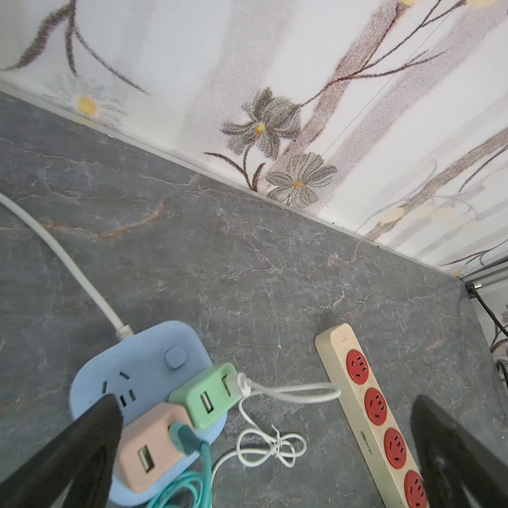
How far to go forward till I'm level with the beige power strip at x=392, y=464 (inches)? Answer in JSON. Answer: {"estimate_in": 4.5}
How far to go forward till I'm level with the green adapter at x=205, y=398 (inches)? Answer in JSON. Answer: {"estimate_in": 2.5}
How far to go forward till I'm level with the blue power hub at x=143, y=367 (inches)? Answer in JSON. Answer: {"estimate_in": 3.6}
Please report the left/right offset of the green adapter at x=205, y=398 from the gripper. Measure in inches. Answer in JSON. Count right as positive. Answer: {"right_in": -1.6}
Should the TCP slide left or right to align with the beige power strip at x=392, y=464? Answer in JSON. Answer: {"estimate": "right"}
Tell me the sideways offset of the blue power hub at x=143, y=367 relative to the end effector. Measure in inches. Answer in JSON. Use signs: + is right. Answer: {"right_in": -3.7}
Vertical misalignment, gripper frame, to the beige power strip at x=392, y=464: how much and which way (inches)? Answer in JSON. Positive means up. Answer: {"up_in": -9.6}
